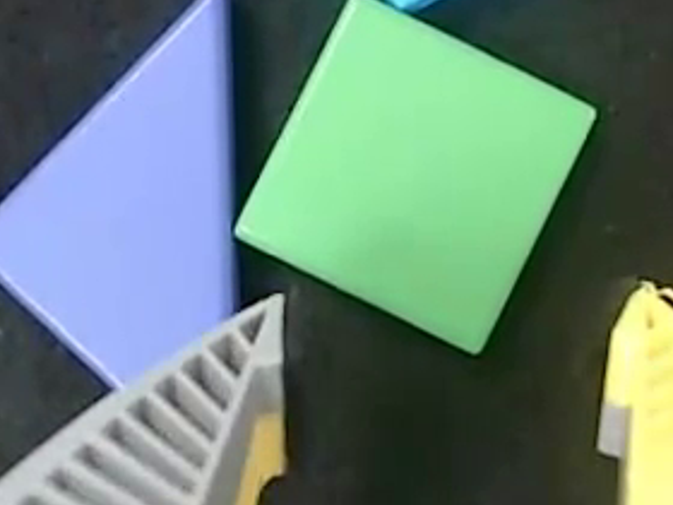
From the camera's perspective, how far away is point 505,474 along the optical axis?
5.73 inches

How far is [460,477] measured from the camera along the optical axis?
0.478 ft

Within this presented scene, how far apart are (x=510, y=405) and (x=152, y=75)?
0.063m

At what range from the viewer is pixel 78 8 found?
0.478ft

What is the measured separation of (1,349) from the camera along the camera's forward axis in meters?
0.147

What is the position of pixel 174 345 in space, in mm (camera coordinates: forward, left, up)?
(137, 20, -11)

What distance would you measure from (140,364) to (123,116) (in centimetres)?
3.1

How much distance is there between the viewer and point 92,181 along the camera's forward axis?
0.447ft

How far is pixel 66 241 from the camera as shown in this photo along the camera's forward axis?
0.448 ft

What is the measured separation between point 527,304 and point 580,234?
0.038 ft

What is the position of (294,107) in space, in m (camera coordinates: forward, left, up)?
(0.145, 0.006, 0.019)

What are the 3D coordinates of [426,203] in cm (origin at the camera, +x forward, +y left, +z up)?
(13.5, -1.1, 0.6)

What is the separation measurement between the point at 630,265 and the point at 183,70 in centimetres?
6.3

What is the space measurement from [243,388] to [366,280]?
29 millimetres

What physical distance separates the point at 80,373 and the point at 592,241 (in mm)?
70

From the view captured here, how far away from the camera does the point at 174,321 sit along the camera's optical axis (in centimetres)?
13.7

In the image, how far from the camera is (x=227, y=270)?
0.137 metres

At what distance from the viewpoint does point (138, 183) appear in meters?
0.136
